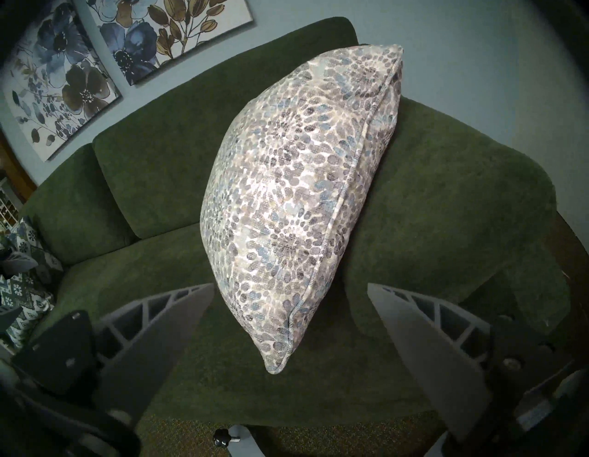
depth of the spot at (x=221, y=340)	42.1 cm
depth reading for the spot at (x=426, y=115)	29.9 cm
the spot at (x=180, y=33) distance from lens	73.7 cm
